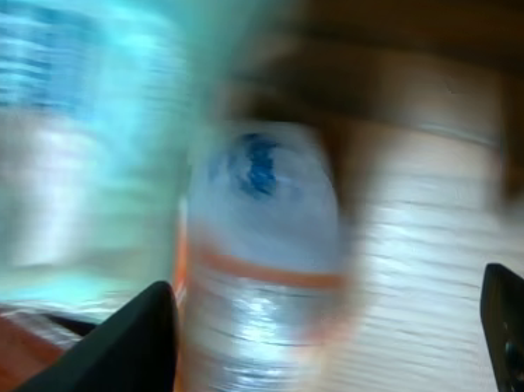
(1) For someone facing the camera, would it be right to tell them the teal packet at (56, 79) is on their right compared to the orange label at (271, 273)?
Solution: yes
(2) If the image is cropped to the columns between its right edge and the teal packet at (56, 79)'s center, is the orange label at (271, 273)'s center inside the crop?
Solution: yes
(3) If y grows downward from the top of the photo, does the orange label at (271, 273) have a smaller y than the teal packet at (56, 79)?
Solution: no
